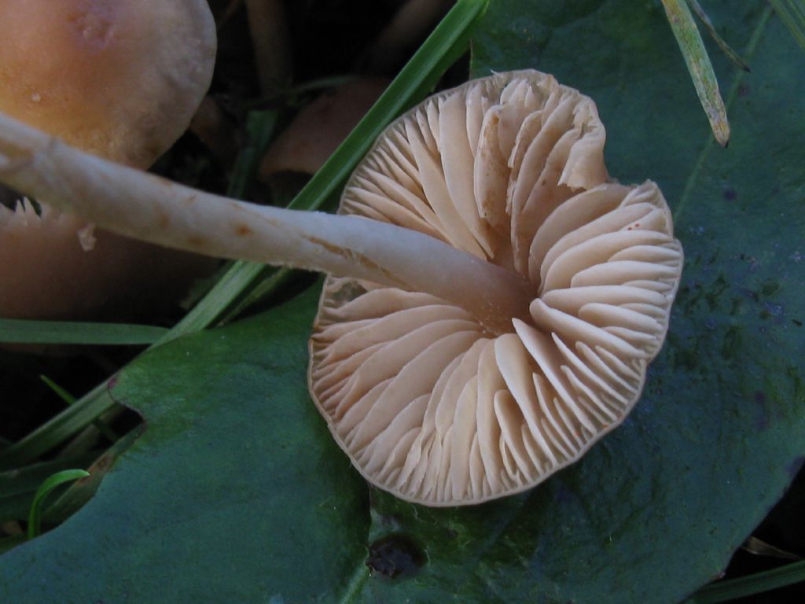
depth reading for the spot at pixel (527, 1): 112 millimeters.
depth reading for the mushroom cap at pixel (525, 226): 102 millimeters.
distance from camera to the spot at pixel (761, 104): 107 millimeters.
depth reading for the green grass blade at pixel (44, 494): 106 millimeters.
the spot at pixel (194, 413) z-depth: 107 millimeters.
